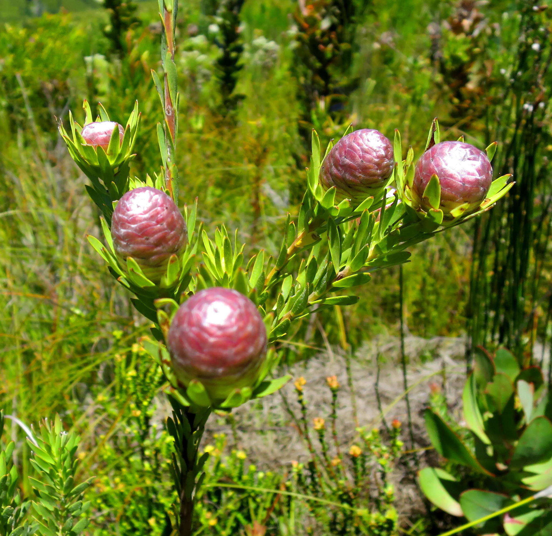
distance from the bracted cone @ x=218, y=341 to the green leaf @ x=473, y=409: 36.0 cm
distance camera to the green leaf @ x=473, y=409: 53.9 cm
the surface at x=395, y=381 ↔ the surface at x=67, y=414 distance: 32.3 cm
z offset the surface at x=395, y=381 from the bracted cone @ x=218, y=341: 47.4 cm
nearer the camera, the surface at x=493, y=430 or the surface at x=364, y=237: The surface at x=364, y=237
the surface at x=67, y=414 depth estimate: 61.5 cm
